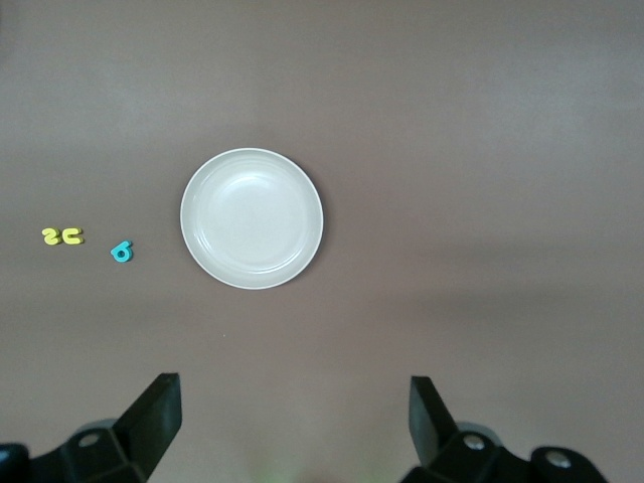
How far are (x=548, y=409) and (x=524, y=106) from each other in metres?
0.473

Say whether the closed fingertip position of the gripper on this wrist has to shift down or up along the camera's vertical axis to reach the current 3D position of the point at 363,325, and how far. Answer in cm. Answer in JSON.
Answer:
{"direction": "down", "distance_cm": 6.6}

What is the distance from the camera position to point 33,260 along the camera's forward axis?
579 mm

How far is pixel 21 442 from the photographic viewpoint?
645 millimetres

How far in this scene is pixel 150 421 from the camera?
123 millimetres

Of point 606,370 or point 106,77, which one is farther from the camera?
point 606,370

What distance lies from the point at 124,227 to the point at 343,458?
50.9 centimetres

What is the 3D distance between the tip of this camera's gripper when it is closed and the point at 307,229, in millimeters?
398

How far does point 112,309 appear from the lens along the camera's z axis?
596 mm

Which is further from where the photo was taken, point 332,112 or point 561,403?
point 561,403

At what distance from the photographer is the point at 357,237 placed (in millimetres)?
568

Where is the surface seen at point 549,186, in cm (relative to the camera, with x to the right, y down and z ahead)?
(32.1, -8.1, 55.1)

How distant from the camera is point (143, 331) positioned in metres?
0.604

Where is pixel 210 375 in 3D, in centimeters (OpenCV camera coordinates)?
(-18.2, 21.2, 62.0)

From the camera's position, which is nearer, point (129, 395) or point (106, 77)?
point (106, 77)

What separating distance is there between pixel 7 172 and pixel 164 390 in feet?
1.953

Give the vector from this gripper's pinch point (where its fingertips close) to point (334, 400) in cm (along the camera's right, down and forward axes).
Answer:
(2.7, 19.4, 46.1)

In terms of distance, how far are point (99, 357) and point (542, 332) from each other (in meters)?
0.697

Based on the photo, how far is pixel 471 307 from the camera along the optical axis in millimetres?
589

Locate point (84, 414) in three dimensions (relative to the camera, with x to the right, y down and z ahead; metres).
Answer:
(-0.396, 0.282, 0.635)

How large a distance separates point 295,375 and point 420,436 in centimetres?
51.2

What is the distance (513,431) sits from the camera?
631mm

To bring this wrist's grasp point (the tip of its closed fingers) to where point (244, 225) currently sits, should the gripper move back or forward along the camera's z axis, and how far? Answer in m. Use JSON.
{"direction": "forward", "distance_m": 0.398}

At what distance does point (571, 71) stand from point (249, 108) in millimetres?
437

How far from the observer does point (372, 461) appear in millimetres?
647
